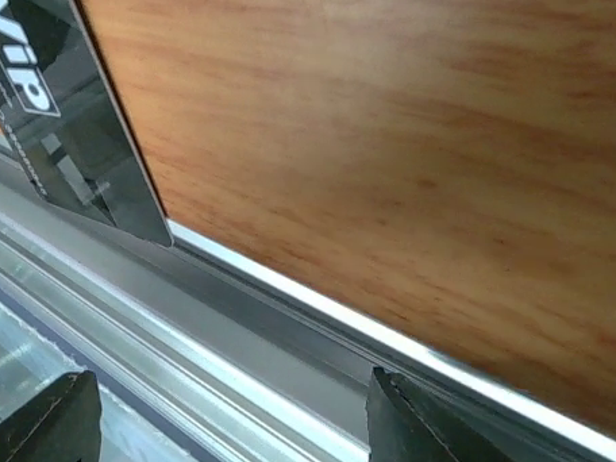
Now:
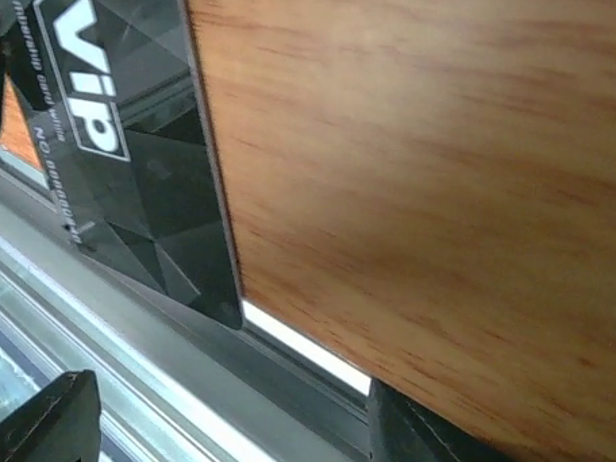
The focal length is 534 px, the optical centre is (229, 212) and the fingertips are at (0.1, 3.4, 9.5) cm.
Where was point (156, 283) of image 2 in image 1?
[108, 219]
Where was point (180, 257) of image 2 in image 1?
[116, 191]
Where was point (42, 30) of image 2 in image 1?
out of view
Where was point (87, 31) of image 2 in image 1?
[5, 10]
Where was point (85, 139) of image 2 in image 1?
[27, 102]
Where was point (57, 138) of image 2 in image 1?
[7, 104]
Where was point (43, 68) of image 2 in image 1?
out of view
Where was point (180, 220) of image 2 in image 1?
[109, 160]
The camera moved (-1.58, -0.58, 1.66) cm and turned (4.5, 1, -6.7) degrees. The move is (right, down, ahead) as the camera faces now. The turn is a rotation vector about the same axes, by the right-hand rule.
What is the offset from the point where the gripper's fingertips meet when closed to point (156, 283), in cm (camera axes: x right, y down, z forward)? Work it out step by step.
Match in image 1: (108, 219)
Lens distortion: small
Corrected for the turn = (108, 219) rotated by (-4.5, -1, 6.7) degrees = (95, 246)
Parallax in x = 95 − 156 = -61 px
Pixels from centre = 95 − 229 = -134 px
Depth = (focal length × move right − pixels from centre × move ahead) / parallax = (534 × (-1.58) − (-134) × 1.66) / (-61) = (-843.72 − (-222.44)) / (-61) = -621.28 / (-61) = 10.2 cm
Right of the camera = (x − centre x) × depth / focal length = (156 − 229) × 10.2 / 534 = -1.4 cm
Down from the camera = (y − centre y) × depth / focal length = (283 − 212) × 10.2 / 534 = 1.4 cm
Offset = (right, down, depth) − fingertips = (-1.4, 1.4, 10.2) − (0.1, 3.4, 9.5) = (-1.5, -2.0, 0.7) cm
Between the fingers? maybe
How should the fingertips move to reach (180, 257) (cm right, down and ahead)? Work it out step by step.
Match in image 1: (116, 191)
Lens distortion: small
Corrected for the turn = (116, 191) rotated by (-4.5, -1, 6.7) degrees = (107, 219)
Parallax in x = 107 − 180 = -73 px
Pixels from centre = 107 − 229 = -122 px
Depth = (focal length × move right − pixels from centre × move ahead) / parallax = (534 × (-1.58) − (-122) × 1.66) / (-73) = (-843.72 − (-202.52)) / (-73) = -641.2 / (-73) = 8.8 cm
Right of the camera = (x − centre x) × depth / focal length = (180 − 229) × 8.8 / 534 = -0.8 cm
Down from the camera = (y − centre y) × depth / focal length = (257 − 212) × 8.8 / 534 = 0.7 cm
Offset = (right, down, depth) − fingertips = (-0.8, 0.7, 8.8) − (0.1, 3.4, 9.5) = (-0.9, -2.7, -0.7) cm
Between the fingers? no
